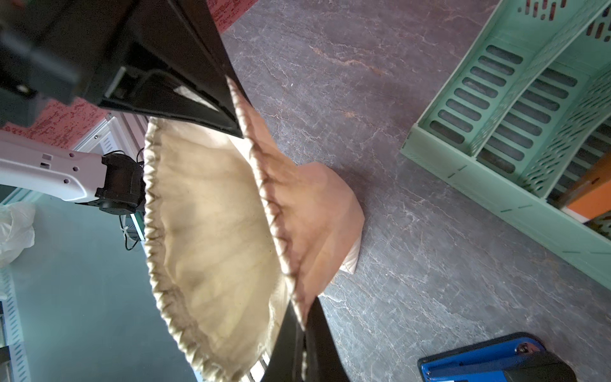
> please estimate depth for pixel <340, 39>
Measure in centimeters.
Approx. 46.2cm.
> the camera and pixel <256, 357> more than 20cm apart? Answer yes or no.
No.
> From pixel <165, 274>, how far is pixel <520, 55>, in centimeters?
Approx. 57.7cm.
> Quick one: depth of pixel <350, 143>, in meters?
Approx. 0.405m.
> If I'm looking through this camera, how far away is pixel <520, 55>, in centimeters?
Approx. 36.5cm.
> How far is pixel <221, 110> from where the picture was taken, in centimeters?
Approx. 12.1cm.
